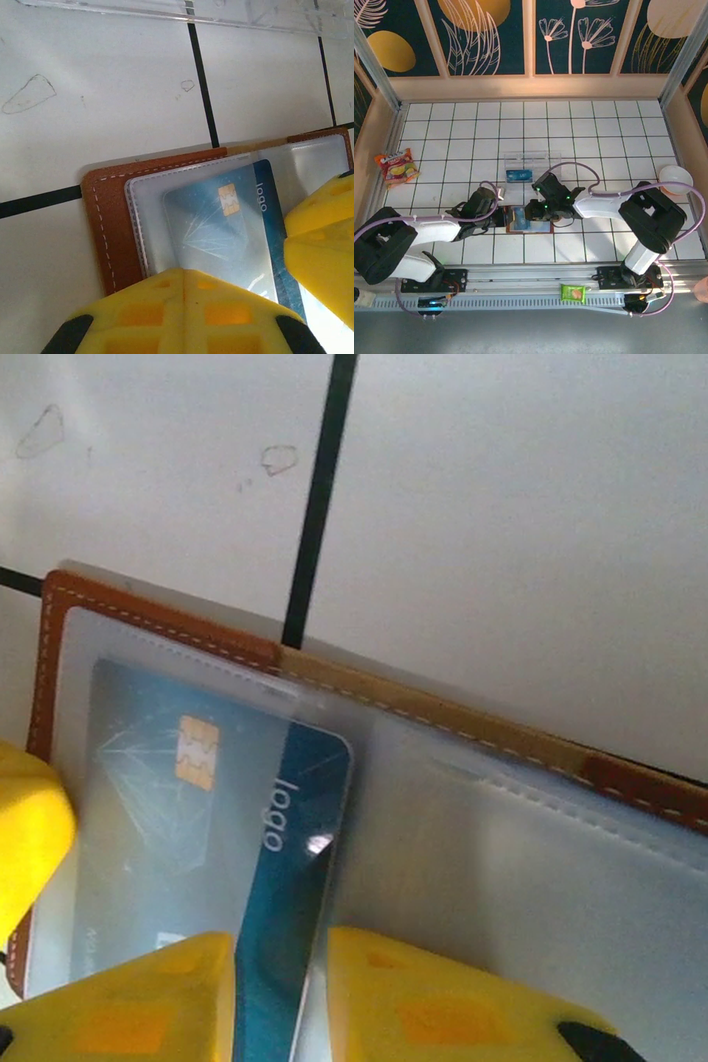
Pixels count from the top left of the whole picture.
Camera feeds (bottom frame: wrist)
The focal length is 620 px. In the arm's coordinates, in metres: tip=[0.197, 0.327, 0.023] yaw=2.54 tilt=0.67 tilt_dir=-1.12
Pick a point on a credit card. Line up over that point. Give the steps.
Credit card: at (188, 822)
Where the gripper would land: (293, 951)
Gap right in the image ≈ -0.020 m
Gap up in the image ≈ 0.017 m
Image right, in the arm's axes = (cos(yaw), sin(yaw)) = (cos(2.54), sin(2.54)) = (-0.824, 0.566)
Image up, in the arm's axes = (-sin(yaw), cos(yaw)) = (-0.566, -0.824)
Move = gap right × image right + gap up × image up = -0.020 × (-0.824, 0.566) + 0.017 × (-0.566, -0.824) = (0.007, -0.025) m
Target = tip + move = (0.197, 0.327) + (0.007, -0.025) = (0.204, 0.302) m
Length of the move = √(0.007² + (-0.025)²) = 0.026 m
Lined up before the move (within 0.02 m)? 0.026 ≥ 0.02, so no
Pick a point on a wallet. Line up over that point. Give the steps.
Wallet: at (156, 612)
Where the gripper would land: (293, 951)
Gap right in the image ≈ -0.030 m
Gap up in the image ≈ 0.054 m
Image right, in the arm's axes = (cos(yaw), sin(yaw)) = (cos(2.54), sin(2.54)) = (-0.824, 0.566)
Image up, in the arm's axes = (-sin(yaw), cos(yaw)) = (-0.566, -0.824)
Move = gap right × image right + gap up × image up = -0.030 × (-0.824, 0.566) + 0.054 × (-0.566, -0.824) = (-0.006, -0.061) m
Target = tip + move = (0.197, 0.327) + (-0.006, -0.061) = (0.191, 0.266) m
Length of the move = √((-0.006)² + (-0.061)²) = 0.061 m
Lined up before the move (within 0.02 m)? 0.061 ≥ 0.02, so no
